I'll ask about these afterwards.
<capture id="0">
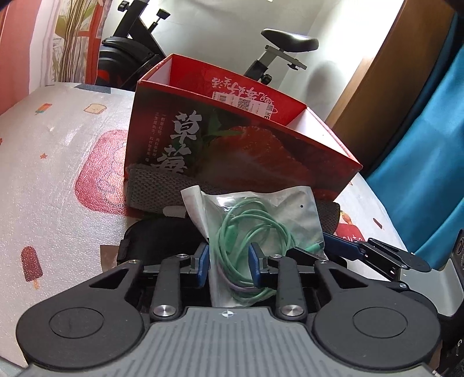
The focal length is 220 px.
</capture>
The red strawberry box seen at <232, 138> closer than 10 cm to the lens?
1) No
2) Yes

1

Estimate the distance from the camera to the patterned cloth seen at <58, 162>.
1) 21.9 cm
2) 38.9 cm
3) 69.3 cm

1

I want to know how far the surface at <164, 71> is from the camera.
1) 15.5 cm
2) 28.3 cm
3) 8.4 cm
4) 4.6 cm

2

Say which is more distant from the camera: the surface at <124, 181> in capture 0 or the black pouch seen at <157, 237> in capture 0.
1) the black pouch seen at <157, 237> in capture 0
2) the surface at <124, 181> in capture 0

2

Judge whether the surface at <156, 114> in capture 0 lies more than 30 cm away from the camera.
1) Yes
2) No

2

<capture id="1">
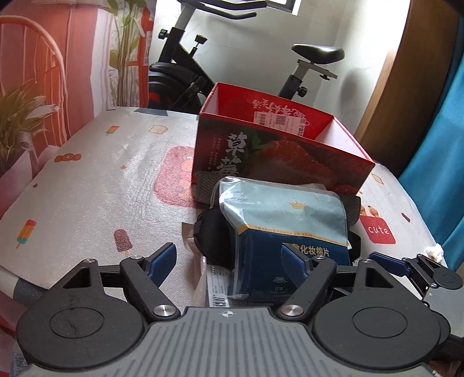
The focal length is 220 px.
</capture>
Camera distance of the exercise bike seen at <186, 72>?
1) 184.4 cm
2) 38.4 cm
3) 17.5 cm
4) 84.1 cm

4

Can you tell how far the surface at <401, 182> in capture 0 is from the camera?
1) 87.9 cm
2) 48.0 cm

2

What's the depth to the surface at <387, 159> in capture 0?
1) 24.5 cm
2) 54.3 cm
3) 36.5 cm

2

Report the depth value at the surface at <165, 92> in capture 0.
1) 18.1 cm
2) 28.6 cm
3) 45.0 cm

1

